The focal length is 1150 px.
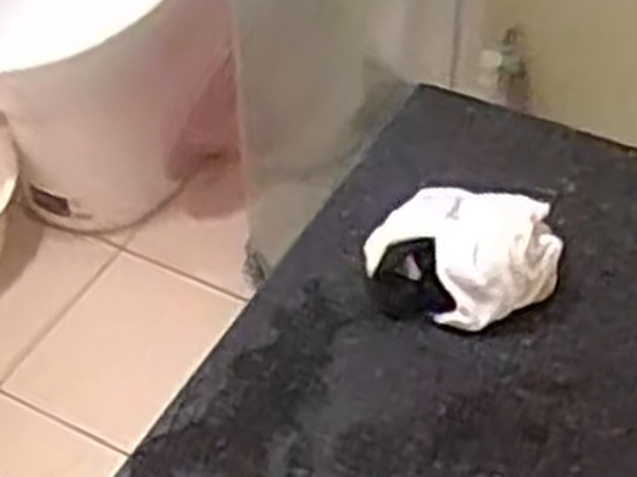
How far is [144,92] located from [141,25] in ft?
0.325

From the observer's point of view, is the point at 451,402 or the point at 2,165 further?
the point at 2,165

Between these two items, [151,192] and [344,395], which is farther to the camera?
[151,192]

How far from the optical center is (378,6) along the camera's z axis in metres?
1.837

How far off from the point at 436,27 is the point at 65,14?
0.584m

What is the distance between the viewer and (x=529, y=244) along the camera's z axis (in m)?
0.565

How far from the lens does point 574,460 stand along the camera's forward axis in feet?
1.757

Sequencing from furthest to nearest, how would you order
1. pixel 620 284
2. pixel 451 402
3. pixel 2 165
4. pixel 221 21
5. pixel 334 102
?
pixel 334 102, pixel 2 165, pixel 221 21, pixel 620 284, pixel 451 402

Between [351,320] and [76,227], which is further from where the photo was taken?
[76,227]

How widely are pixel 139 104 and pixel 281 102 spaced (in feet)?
1.845

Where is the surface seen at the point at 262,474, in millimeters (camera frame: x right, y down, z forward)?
(-26, 108, 526)

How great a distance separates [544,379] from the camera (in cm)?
56.6

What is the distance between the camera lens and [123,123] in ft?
5.589

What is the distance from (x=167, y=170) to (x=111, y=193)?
0.093 metres

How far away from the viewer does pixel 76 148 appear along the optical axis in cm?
170.0

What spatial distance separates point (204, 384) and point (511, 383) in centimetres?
14.9

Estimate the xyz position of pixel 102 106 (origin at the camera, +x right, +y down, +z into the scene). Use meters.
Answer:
(-0.317, -0.195, 1.680)

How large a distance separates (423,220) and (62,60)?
1171 mm

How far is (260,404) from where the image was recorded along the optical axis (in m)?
0.553

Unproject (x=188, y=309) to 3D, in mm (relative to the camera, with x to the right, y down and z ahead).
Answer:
(-199, 109, 1752)

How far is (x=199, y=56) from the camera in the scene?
164.1 cm

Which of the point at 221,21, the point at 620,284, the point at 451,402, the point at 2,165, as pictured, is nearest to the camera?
the point at 451,402

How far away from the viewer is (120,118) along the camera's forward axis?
5.577ft
